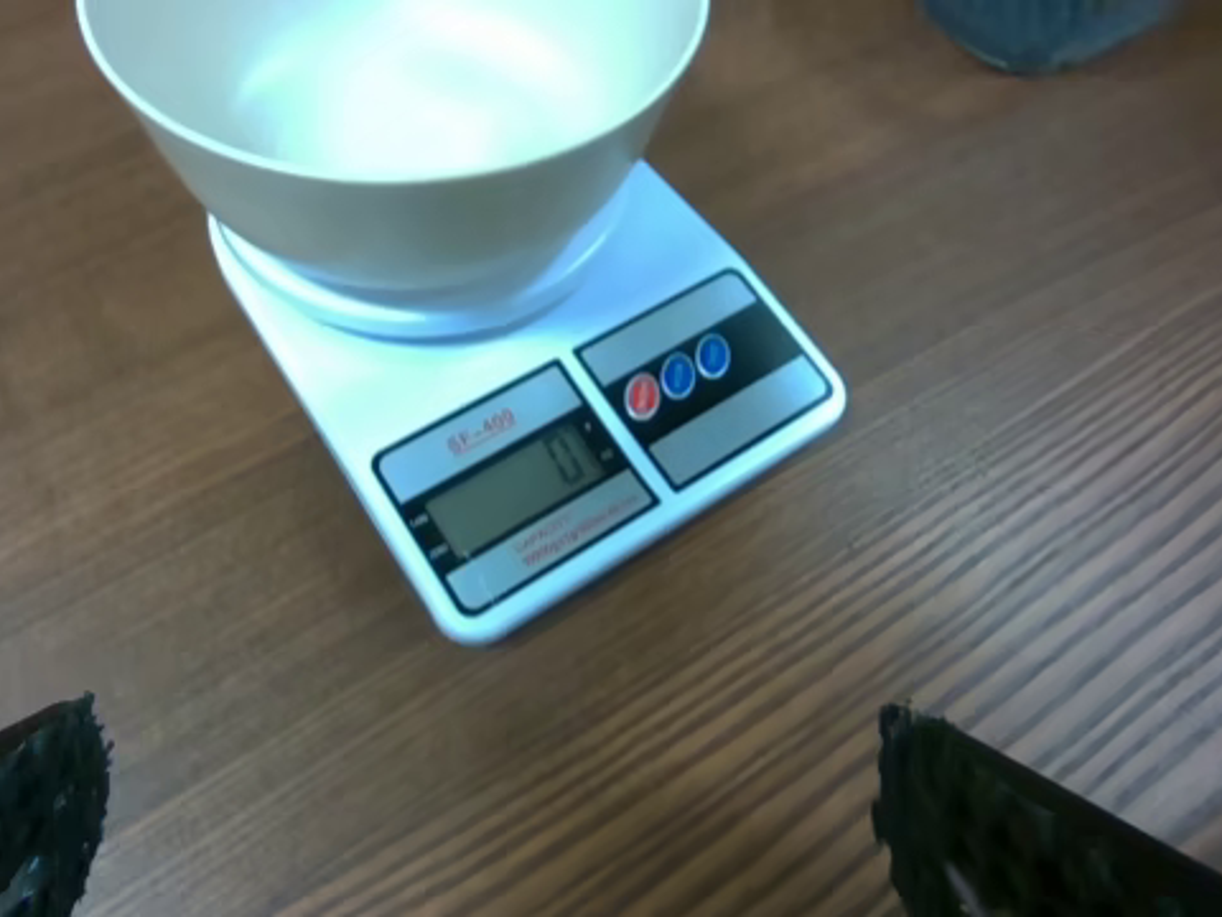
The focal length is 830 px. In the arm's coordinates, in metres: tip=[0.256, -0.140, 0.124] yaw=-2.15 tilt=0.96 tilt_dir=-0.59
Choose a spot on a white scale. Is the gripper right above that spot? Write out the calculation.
White scale: at (538, 441)
Spot straight below the gripper: (494, 841)
Gap right in the picture ≈ 0.010 m
Gap up in the picture ≈ 0.108 m
Picture right, in the arm's axes = (cos(yaw), sin(yaw)) = (cos(-2.15), sin(-2.15)) = (-0.547, -0.837)
Picture up, in the arm's axes = (-sin(yaw), cos(yaw)) = (0.837, -0.547)
Move = gap right × picture right + gap up × picture up = 0.010 × (-0.547, -0.837) + 0.108 × (0.837, -0.547) = (0.085, -0.067) m
Goal = tip + move = (0.256, -0.140) + (0.085, -0.067) = (0.341, -0.207) m
Distance to move = √(0.085² + (-0.067)²) = 0.108 m
Lined up (within 0.02 m)? 0.108 ≥ 0.02, so no
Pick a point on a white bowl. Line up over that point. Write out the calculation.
White bowl: at (400, 138)
Spot straight below the gripper: (494, 841)
Gap right in the picture ≈ -0.036 m
Gap up in the picture ≈ 0.213 m
Picture right, in the arm's axes = (cos(yaw), sin(yaw)) = (cos(-2.15), sin(-2.15)) = (-0.547, -0.837)
Picture up, in the arm's axes = (-sin(yaw), cos(yaw)) = (0.837, -0.547)
Move = gap right × picture right + gap up × picture up = -0.036 × (-0.547, -0.837) + 0.213 × (0.837, -0.547) = (0.198, -0.086) m
Goal = tip + move = (0.256, -0.140) + (0.198, -0.086) = (0.454, -0.226) m
Distance to move = √(0.198² + (-0.086)²) = 0.216 m
Lined up before the move (within 0.02 m)? 0.216 ≥ 0.02, so no
